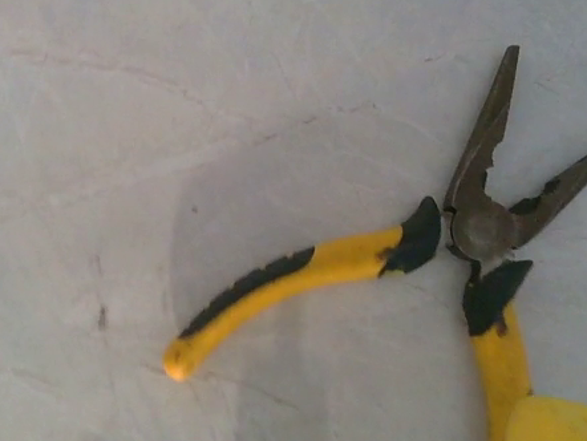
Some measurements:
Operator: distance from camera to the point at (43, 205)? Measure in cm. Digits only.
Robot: 17.5
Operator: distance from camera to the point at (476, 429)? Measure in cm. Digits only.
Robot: 16.7
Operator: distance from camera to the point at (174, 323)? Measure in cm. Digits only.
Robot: 17.1
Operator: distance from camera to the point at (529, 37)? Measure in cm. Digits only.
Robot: 17.9
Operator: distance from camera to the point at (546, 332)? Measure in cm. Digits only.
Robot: 17.0
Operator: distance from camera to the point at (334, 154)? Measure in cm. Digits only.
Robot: 17.5
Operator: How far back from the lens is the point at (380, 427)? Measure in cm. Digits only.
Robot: 16.7
